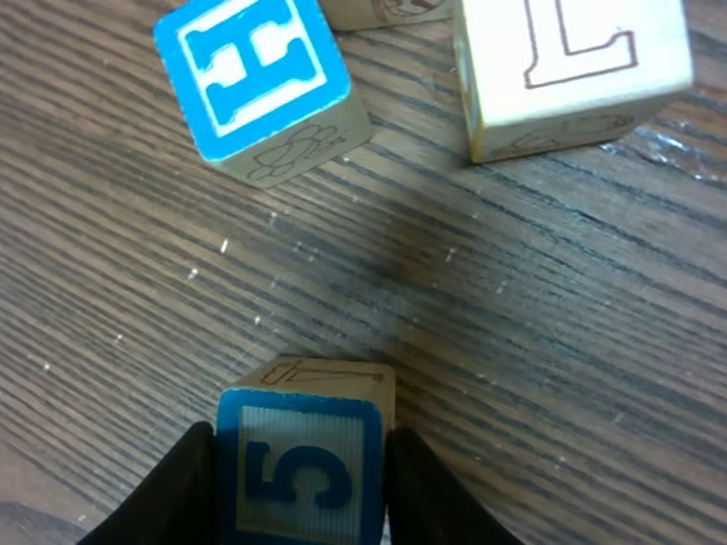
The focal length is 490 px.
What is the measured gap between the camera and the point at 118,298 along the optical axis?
123 mm

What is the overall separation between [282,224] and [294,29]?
0.045m

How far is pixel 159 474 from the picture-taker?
0.227ft

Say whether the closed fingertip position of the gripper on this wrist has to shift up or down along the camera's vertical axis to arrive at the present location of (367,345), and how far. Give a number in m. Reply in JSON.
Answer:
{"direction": "up", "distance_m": 0.017}

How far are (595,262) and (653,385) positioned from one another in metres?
0.028

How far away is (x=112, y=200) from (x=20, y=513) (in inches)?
3.63

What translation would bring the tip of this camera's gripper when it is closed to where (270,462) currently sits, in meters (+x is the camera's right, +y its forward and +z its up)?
(-0.006, -0.014, 0.003)

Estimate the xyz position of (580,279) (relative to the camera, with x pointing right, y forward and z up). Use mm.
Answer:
(46, 109, -1)

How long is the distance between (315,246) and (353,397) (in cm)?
4.6

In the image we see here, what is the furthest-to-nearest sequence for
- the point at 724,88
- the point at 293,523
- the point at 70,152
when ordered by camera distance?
the point at 70,152 → the point at 724,88 → the point at 293,523

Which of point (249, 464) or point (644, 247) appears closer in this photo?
point (249, 464)

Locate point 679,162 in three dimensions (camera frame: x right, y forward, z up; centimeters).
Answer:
(6.4, 10.6, 2.2)

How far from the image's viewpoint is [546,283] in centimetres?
10.9

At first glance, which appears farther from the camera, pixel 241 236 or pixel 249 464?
pixel 241 236

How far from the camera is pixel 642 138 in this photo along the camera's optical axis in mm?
107

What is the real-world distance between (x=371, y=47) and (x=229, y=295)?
0.068 meters

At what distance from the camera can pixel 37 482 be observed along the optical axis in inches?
5.02

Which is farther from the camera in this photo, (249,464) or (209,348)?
(209,348)

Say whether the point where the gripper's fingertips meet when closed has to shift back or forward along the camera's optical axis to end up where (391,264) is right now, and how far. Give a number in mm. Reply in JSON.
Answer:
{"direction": "forward", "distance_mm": 20}

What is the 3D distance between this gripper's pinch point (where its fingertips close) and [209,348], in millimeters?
42

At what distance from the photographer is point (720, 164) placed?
0.105 meters

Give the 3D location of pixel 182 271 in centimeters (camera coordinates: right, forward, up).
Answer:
(-4.6, 12.1, 0.0)

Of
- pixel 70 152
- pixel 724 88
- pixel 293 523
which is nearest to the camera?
pixel 293 523

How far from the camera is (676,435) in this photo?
0.349 ft

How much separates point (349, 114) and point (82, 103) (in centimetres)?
8.1

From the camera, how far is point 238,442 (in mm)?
82

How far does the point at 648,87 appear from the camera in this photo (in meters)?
0.078
